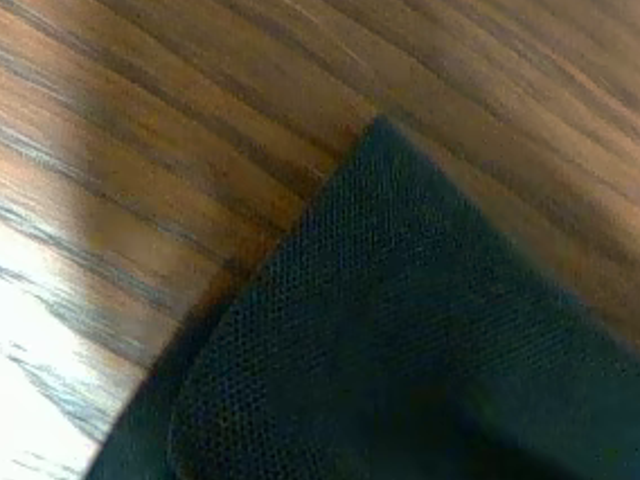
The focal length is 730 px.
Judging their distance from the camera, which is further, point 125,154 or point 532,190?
point 532,190

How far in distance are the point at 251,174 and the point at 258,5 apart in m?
0.03

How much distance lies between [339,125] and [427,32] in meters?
0.02

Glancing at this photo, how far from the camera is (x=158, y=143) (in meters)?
0.13

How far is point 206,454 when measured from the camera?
0.14 metres

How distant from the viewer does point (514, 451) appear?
0.504ft

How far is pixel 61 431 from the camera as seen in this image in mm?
134

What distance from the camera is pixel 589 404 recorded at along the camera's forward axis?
15.4 cm

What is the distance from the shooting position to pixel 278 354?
5.34 inches

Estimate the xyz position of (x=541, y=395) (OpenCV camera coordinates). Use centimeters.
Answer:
(4.4, 3.1, 15.2)

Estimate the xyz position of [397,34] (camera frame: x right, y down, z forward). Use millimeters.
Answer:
(13, -36, 135)

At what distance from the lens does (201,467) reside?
0.14 m

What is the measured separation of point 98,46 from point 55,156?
20mm

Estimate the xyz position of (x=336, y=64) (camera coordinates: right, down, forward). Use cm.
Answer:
(0.3, -3.1, 13.4)

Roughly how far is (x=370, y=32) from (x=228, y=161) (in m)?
0.03

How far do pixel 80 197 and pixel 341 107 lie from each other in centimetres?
5.0

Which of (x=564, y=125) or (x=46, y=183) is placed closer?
(x=46, y=183)

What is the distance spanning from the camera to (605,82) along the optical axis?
14.6 centimetres

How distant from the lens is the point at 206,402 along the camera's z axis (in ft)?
0.44

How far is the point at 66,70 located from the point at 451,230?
7.5cm
